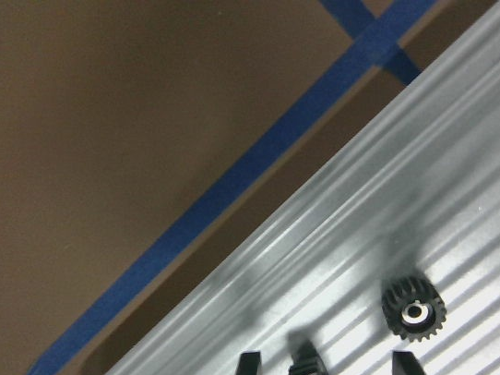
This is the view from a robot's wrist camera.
- lens-to-bearing gear at (414, 309) distance: 6 inches
